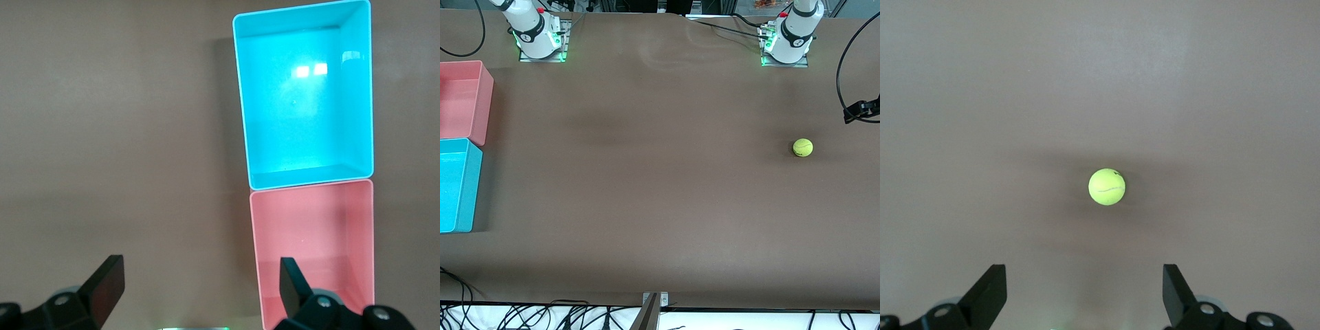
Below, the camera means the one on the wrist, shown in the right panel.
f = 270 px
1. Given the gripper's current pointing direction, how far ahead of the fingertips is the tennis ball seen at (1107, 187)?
~30.2 cm
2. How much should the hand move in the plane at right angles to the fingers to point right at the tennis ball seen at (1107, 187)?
Right by 1.9 cm, up by 0.1 cm
